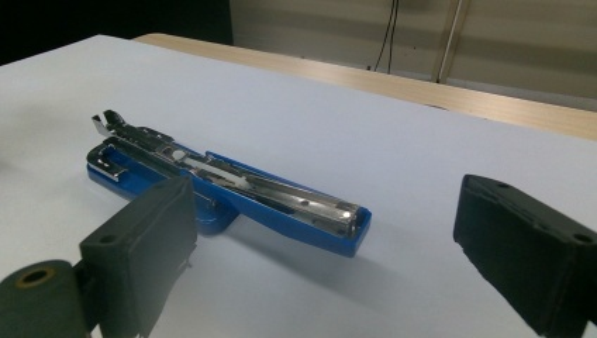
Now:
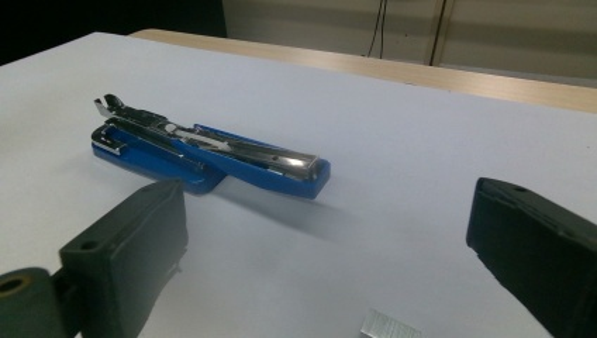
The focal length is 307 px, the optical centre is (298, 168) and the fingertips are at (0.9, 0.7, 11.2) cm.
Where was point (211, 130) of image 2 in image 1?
[226, 160]
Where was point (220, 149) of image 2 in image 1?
[237, 186]
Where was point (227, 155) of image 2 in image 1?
[245, 195]
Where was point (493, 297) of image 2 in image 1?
out of view
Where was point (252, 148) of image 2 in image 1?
[275, 187]
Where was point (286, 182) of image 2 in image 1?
[319, 234]
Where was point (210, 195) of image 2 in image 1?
[222, 236]
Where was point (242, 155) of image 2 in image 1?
[264, 196]
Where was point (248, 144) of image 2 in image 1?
[270, 181]
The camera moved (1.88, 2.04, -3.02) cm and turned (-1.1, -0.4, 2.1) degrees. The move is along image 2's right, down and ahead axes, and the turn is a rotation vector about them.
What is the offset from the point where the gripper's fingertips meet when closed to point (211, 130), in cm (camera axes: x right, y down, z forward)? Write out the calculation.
Match in image 1: (226, 160)
Lens distortion: small
Without the rotation = (226, 160) rotated by (1.1, 0.4, -2.1) degrees = (228, 157)
Disparity in y = 157 − 130 = 27 px
Pixels from centre = 157 − 168 = -11 px
Depth = (focal length × move down − pixels from centre × move ahead) / disparity = (307 × 2.04 − (-11) × (-3.02)) / 27 = (626.28 − 33.22) / 27 = 593.06 / 27 = 22.0 cm
Right of the camera = (x − centre x) × depth / focal length = (211 − 298) × 22.0 / 307 = -6.2 cm
Down from the camera = (y − centre y) × depth / focal length = (130 − 168) × 22.0 / 307 = -2.7 cm
From the fingertips = (right, down, depth) − fingertips = (-6.2, -2.7, 22.0) − (0.9, 0.7, 11.2) = (-7.1, -3.4, 10.8) cm
Between the fingers? no
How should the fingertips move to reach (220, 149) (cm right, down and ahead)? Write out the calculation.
Match in image 1: (237, 186)
Lens distortion: small
Without the rotation = (237, 186) rotated by (1.1, 0.4, -2.1) degrees = (240, 182)
Disparity in y = 182 − 149 = 33 px
Pixels from centre = 182 − 168 = 14 px
Depth = (focal length × move down − pixels from centre × move ahead) / disparity = (307 × 2.04 − 14 × (-3.02)) / 33 = (626.28 − (-42.28)) / 33 = 668.56 / 33 = 20.3 cm
Right of the camera = (x − centre x) × depth / focal length = (220 − 298) × 20.3 / 307 = -5.2 cm
Down from the camera = (y − centre y) × depth / focal length = (149 − 168) × 20.3 / 307 = -1.3 cm
From the fingertips = (right, down, depth) − fingertips = (-5.2, -1.3, 20.3) − (0.9, 0.7, 11.2) = (-6.1, -2.0, 9.1) cm
Between the fingers? no
